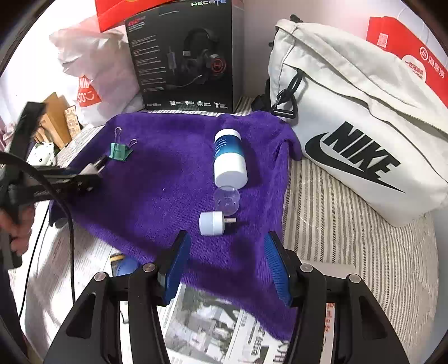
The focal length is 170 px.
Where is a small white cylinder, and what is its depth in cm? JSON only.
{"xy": [231, 172], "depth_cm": 17.6}
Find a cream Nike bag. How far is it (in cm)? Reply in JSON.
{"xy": [346, 87], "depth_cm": 13.7}
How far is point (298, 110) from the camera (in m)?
0.18
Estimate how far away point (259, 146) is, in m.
0.23
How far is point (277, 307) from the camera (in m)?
0.10
